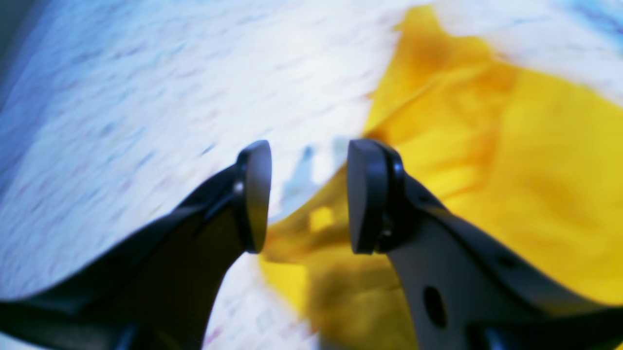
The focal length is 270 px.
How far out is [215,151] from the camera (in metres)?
0.255

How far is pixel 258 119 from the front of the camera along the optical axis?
0.238 metres

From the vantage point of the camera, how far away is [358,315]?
18.3 cm

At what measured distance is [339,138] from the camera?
0.207m

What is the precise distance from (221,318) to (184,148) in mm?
167

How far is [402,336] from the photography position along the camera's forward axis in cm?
17.2

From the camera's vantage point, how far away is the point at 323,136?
0.212 metres

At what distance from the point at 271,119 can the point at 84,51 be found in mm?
332

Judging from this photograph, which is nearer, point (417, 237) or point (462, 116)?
point (417, 237)

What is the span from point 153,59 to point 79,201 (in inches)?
8.08

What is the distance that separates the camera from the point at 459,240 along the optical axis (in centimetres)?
6.3

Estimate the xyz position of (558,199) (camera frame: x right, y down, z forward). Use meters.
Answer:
(0.141, 0.013, 0.152)

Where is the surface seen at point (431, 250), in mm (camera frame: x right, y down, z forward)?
(32, 20, 73)

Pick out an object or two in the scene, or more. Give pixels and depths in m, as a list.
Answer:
- T-shirt (536, 169): 0.156 m

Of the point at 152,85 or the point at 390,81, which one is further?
the point at 152,85

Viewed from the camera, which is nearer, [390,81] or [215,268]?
[215,268]

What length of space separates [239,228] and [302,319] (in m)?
0.145

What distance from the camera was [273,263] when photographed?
0.708 feet
